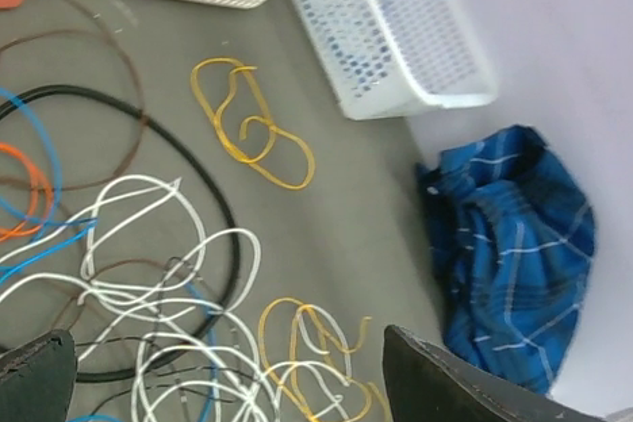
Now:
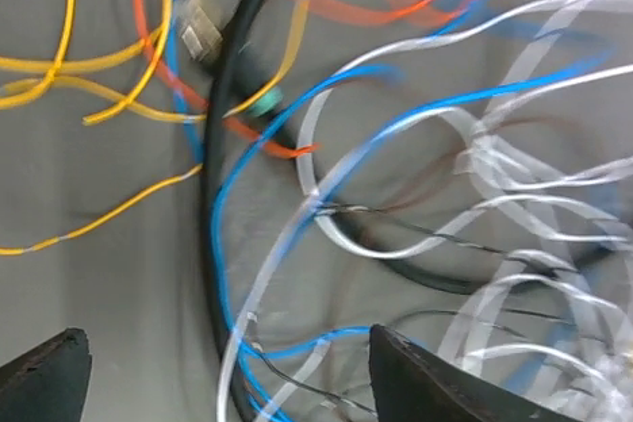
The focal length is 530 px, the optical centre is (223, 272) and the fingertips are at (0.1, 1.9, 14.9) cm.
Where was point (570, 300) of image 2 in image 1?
[207, 353]
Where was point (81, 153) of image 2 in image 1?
out of view
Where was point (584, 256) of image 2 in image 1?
[200, 326]
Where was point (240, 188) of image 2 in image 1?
out of view
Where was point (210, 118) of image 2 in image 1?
out of view
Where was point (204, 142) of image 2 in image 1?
out of view
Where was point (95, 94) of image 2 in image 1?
out of view
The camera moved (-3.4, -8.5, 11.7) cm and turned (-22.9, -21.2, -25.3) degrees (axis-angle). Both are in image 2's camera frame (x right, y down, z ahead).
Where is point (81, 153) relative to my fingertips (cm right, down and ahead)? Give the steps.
In image 1: out of view, so can't triangulate
Depth ≈ 17.1 cm
Right of the camera = (x - centre x) × depth / focal length = (81 - 223) × 17.1 / 530 = -4.6 cm
Down from the camera = (y - centre y) × depth / focal length = (153 - 272) × 17.1 / 530 = -3.8 cm
Offset = (right, down, depth) - fingertips = (-4.6, -3.8, 17.1) - (0.1, 1.9, 14.9) = (-4.7, -5.7, 2.2) cm
Would the fingertips close on that exact spot? no
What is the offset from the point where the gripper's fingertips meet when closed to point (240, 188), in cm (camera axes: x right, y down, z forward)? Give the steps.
In image 1: out of view, so can't triangulate
Depth ≈ 19.1 cm
Right of the camera = (x - centre x) × depth / focal length = (240 - 223) × 19.1 / 530 = 0.6 cm
Down from the camera = (y - centre y) × depth / focal length = (188 - 272) × 19.1 / 530 = -3.0 cm
Offset = (right, down, depth) - fingertips = (0.6, -3.0, 19.1) - (0.1, 1.9, 14.9) = (0.5, -4.9, 4.2) cm
Would the fingertips close on that exact spot? no
